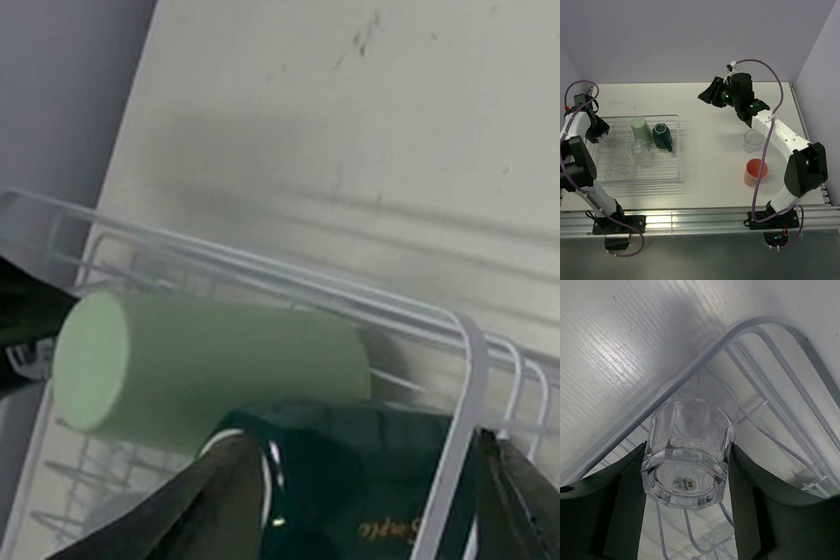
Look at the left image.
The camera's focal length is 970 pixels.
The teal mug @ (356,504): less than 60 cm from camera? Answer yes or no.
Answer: Yes.
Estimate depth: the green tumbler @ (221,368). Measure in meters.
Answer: About 0.422 m.
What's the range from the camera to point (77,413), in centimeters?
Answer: About 41.5 cm.
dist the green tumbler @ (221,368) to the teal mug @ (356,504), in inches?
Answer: About 3.8 in.
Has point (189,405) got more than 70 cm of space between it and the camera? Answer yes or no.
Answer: No.
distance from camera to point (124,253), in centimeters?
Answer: About 72.1 cm.
